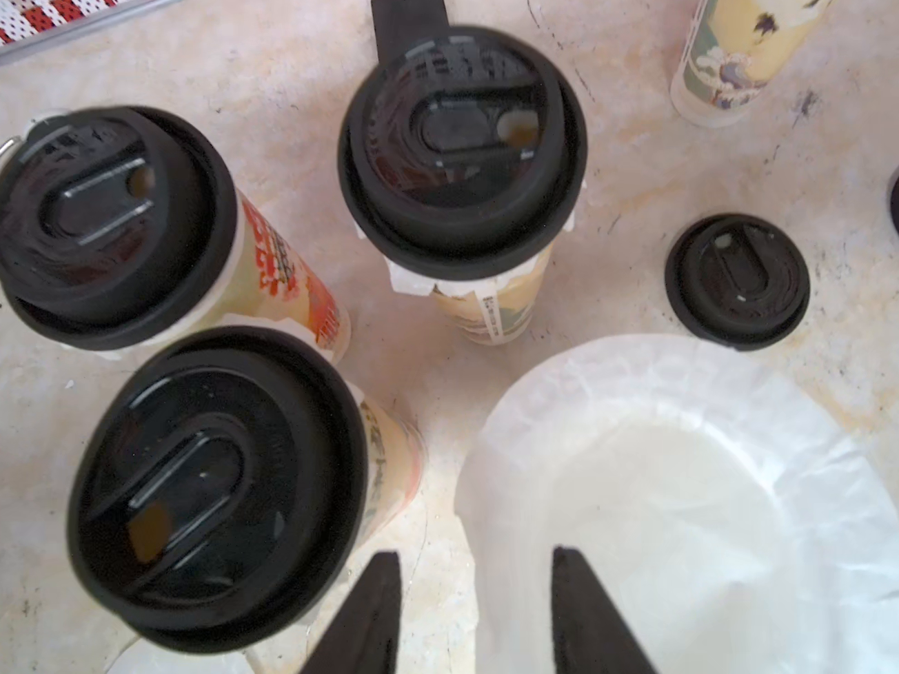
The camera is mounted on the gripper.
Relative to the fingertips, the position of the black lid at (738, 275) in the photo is higher.
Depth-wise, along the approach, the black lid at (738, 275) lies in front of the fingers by 218 mm.
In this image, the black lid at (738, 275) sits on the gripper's right.
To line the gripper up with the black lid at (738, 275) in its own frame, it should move 173 mm to the right and 29 mm down.
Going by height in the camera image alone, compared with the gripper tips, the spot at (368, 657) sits lower.
